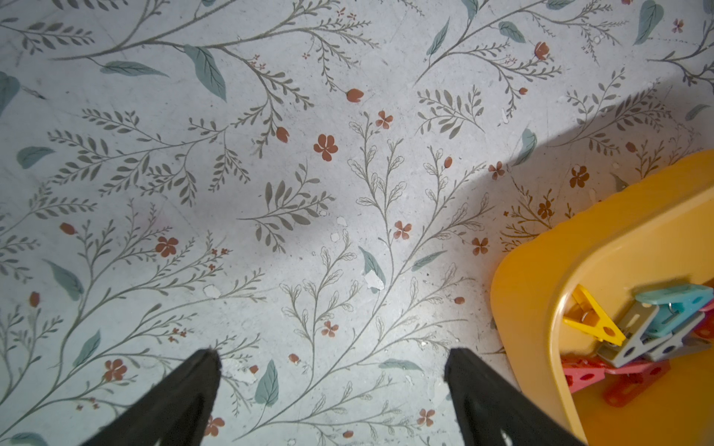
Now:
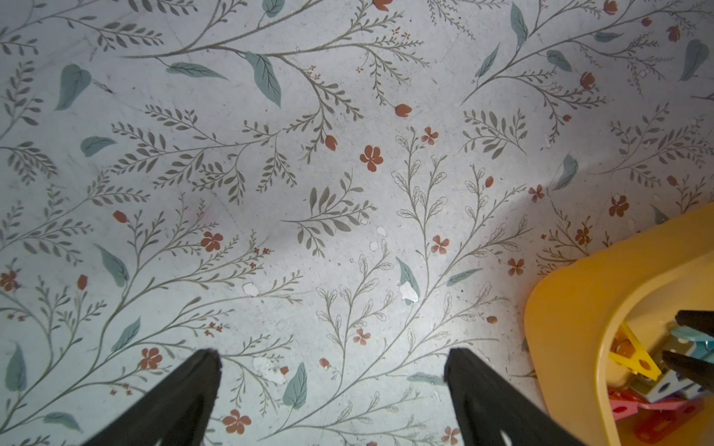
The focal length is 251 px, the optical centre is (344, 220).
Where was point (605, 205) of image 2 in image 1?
[565, 177]
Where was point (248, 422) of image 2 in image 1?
[221, 423]
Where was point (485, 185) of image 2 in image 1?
[444, 166]
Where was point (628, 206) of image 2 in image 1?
[588, 176]
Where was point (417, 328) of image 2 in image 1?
[384, 315]
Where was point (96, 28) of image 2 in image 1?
[20, 31]
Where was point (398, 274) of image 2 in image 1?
[362, 264]
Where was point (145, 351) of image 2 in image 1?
[109, 363]
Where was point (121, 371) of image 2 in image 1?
[85, 386]
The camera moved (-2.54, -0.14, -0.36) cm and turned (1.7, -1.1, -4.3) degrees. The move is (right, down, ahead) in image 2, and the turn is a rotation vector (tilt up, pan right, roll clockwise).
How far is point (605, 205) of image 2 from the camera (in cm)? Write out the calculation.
Same point in image 1: (565, 177)
Lens distortion: small
Corrected for the turn = (565, 177) rotated by (-1.7, 1.1, 4.3) degrees = (575, 201)
Shift in x = 575 - 605 = -30 px
Pixels from centre = 575 - 344 = 231 px
Depth = (focal length * move right - pixels from centre * move ahead) / shift = (251 * (-2.54) - 231 * (-0.36)) / (-30) = (-637.54 - (-83.16)) / (-30) = -554.38 / (-30) = 18.5 cm
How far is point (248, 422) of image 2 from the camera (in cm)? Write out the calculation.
Same point in image 1: (221, 423)
Lens distortion: small, but non-square pixels can throw off triangulation
Depth by eye ≈ 18.3 cm
